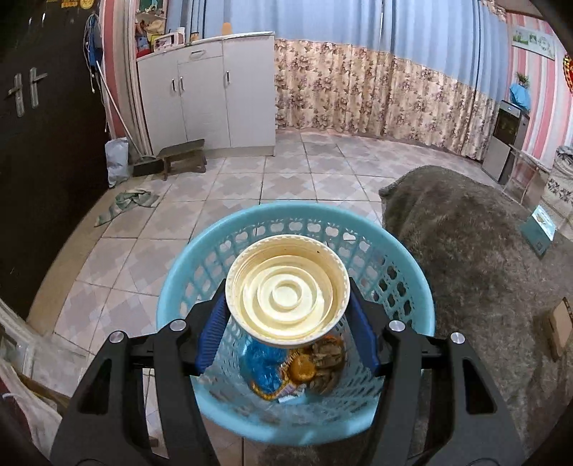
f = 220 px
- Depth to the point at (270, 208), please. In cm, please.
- 26.1 centimeters
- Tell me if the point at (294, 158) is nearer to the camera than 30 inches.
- No
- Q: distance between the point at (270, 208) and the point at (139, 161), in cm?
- 168.1 centimeters
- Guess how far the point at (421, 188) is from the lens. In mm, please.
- 346 millimeters
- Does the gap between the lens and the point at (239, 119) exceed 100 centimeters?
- Yes
